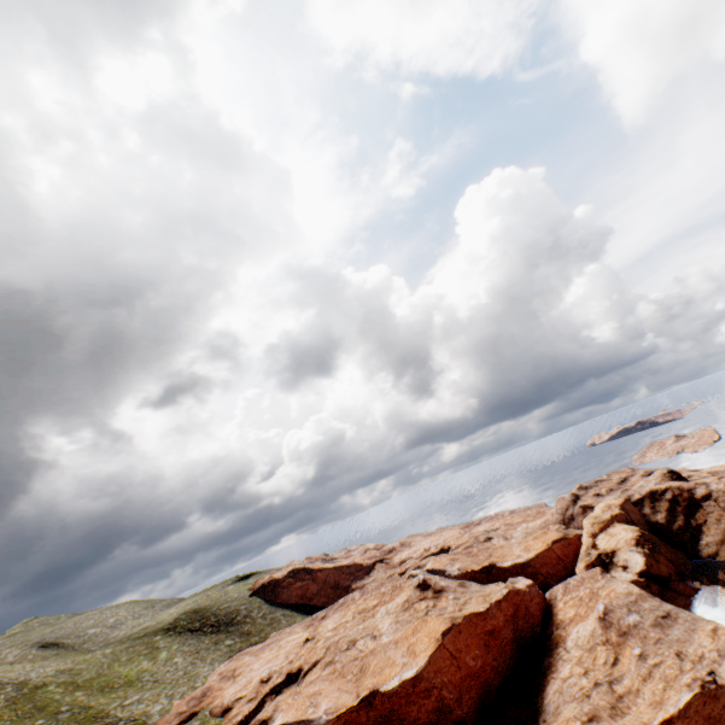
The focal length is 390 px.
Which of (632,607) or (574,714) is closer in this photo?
(574,714)

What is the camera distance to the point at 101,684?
5716 cm

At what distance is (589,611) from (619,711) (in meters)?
14.4

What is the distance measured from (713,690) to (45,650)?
106540 millimetres

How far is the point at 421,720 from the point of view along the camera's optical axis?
36.9 metres

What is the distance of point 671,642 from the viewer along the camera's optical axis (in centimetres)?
3351

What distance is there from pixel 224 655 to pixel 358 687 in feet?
108

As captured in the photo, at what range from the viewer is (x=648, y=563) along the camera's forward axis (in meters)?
51.8

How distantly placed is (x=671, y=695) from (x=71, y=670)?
78852 mm

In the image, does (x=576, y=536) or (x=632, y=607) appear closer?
(x=632, y=607)

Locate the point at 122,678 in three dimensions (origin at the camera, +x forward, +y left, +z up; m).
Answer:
(58.33, 34.94, -46.19)

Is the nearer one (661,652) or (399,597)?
(661,652)

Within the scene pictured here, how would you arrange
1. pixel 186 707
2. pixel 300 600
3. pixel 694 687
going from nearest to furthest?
pixel 694 687 < pixel 186 707 < pixel 300 600

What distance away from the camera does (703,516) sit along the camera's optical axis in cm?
5803

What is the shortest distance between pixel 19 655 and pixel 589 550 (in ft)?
349

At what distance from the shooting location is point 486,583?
63693 mm

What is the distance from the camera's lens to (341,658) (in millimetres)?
45527

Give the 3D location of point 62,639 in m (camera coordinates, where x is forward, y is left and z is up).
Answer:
(82.20, 61.60, -57.08)

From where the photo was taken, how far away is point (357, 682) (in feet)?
134

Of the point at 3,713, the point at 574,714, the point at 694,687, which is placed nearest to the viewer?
the point at 694,687

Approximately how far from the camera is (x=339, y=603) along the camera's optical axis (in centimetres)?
6753

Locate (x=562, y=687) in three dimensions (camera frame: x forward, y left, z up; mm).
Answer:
(36425, -18827, -30370)

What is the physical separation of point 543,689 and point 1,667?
276 feet
